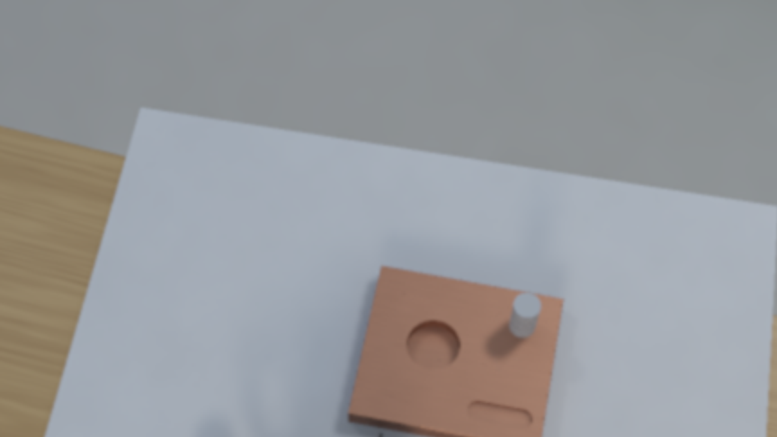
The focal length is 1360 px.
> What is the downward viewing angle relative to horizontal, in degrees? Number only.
62
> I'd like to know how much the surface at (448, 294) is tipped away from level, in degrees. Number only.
0
